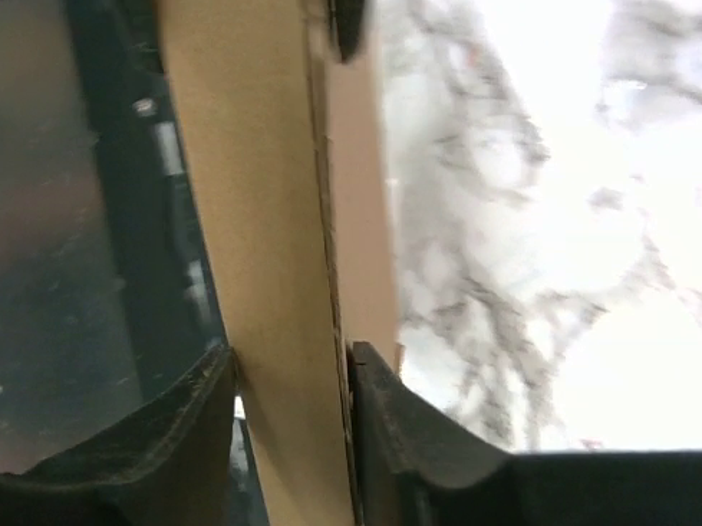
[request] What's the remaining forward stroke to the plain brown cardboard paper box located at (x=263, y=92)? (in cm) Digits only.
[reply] 1.3
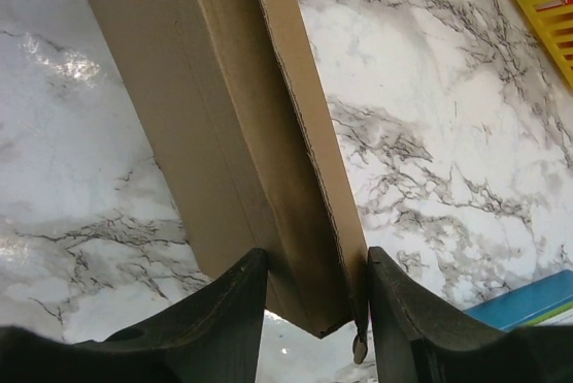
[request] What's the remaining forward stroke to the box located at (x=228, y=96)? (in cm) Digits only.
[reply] 2.1
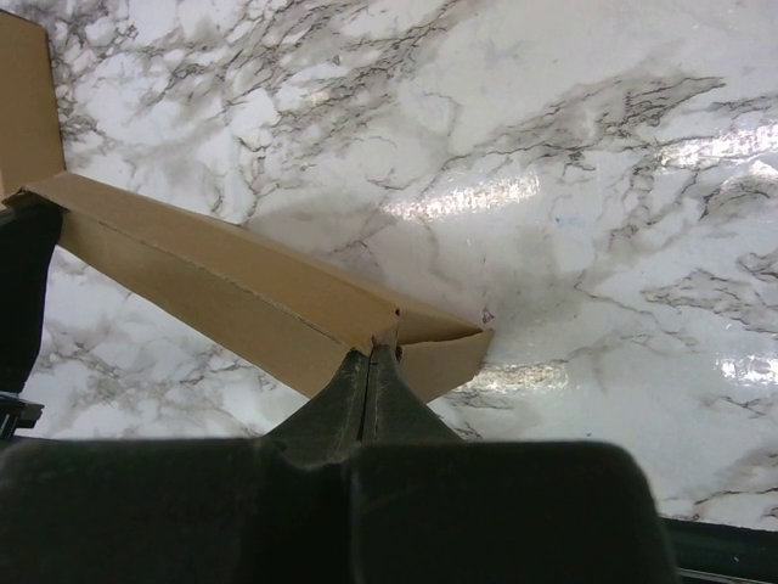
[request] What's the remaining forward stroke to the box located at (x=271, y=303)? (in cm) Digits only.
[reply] 2.9
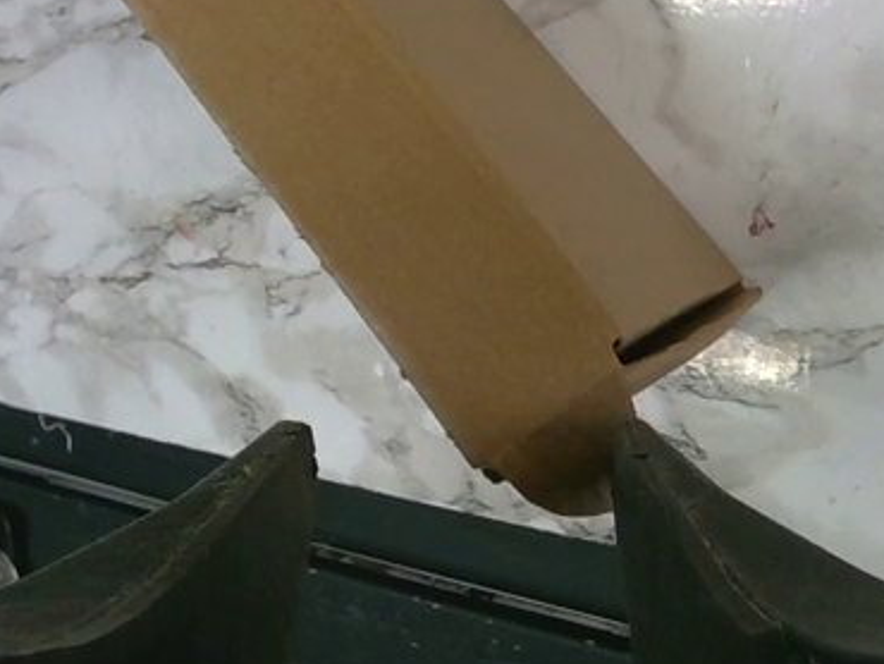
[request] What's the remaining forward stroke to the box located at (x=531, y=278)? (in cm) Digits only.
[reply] 1.8
